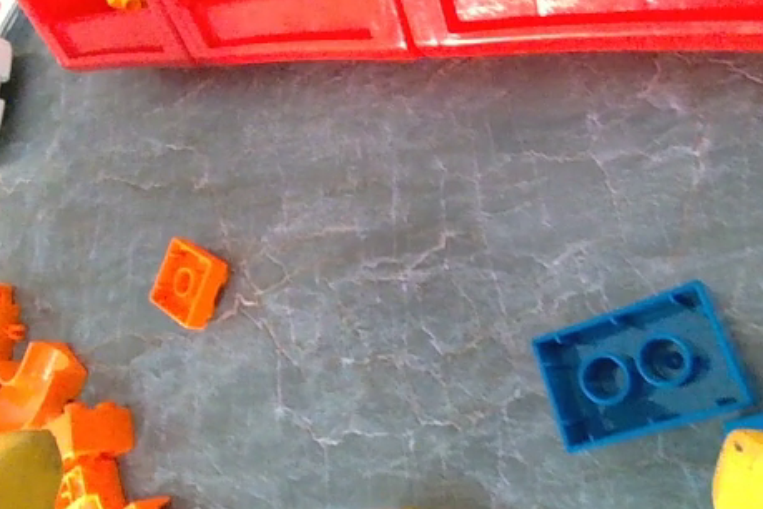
Seen in this image, does the gripper lie left or right of the blue lego at (639, 366)?
1) left 2) right
Answer: 1
Is 16 centimeters forward too far, in the sense that the gripper's fingertips would go past the blue lego at (639, 366)?
1) Yes 2) No
Answer: 1
